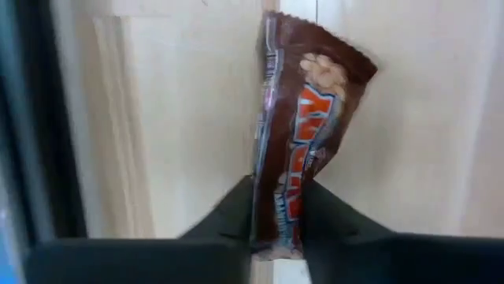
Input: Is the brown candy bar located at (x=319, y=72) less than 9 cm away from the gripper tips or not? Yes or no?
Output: Yes.
